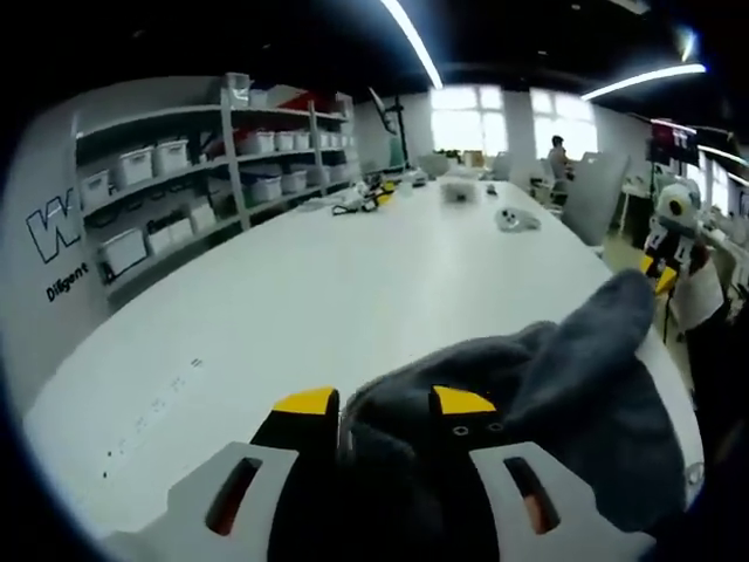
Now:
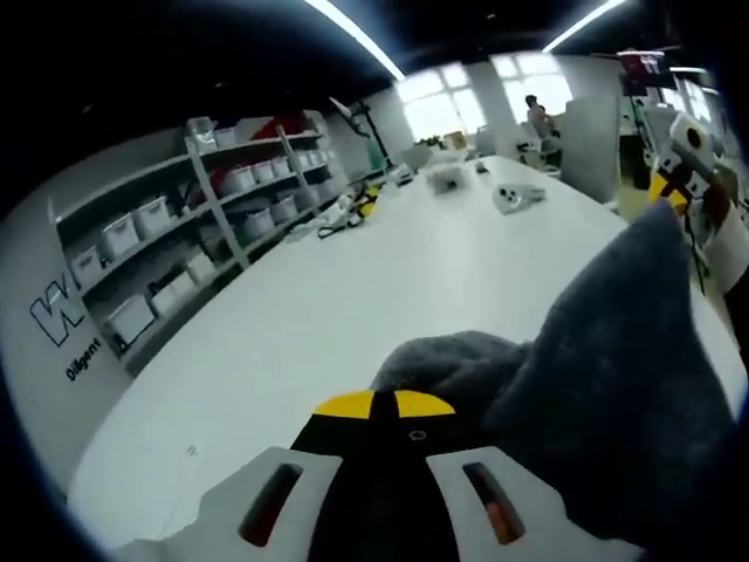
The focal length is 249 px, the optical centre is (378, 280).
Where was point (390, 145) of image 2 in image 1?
[410, 147]
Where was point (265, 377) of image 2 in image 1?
[278, 311]
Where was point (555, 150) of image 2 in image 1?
[565, 192]
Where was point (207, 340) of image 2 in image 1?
[214, 278]
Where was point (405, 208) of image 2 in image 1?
[416, 208]
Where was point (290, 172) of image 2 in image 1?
[309, 148]
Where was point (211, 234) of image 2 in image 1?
[219, 188]
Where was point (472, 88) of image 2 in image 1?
[503, 114]
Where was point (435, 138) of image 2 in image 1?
[455, 152]
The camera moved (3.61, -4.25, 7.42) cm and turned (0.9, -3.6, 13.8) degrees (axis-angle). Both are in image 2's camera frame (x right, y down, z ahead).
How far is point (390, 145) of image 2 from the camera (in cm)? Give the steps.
Same point in image 1: (410, 147)
Lens distortion: too large to triangulate
Estimated depth ≈ 500.5 cm
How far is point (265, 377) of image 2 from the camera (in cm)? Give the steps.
Same point in image 1: (278, 311)
Lens distortion: too large to triangulate
Estimated depth ≈ 28.2 cm
